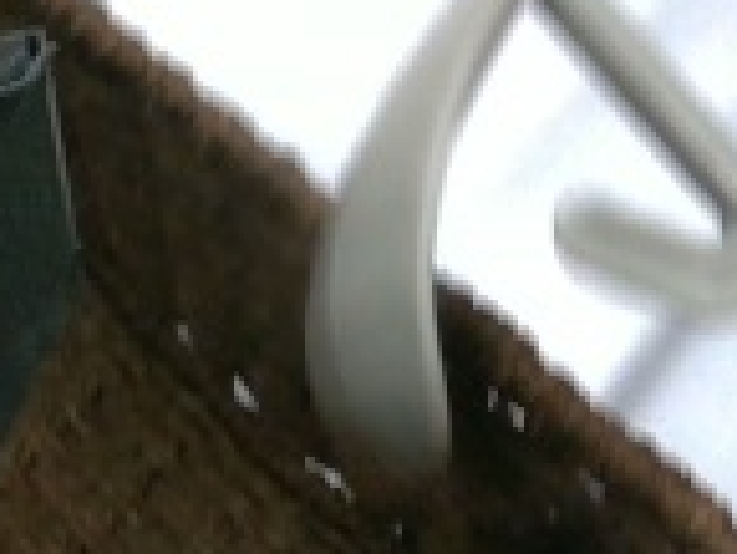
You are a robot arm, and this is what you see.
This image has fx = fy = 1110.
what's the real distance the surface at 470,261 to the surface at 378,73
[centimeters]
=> ~7.4 centimeters
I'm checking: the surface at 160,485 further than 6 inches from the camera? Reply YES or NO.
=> YES
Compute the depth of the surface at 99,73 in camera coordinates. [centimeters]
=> ~20.6 centimeters
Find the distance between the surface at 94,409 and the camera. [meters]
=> ~0.285 meters
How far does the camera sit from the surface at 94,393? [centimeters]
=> ~28.6 centimeters
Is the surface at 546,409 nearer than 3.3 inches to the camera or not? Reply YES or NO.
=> NO
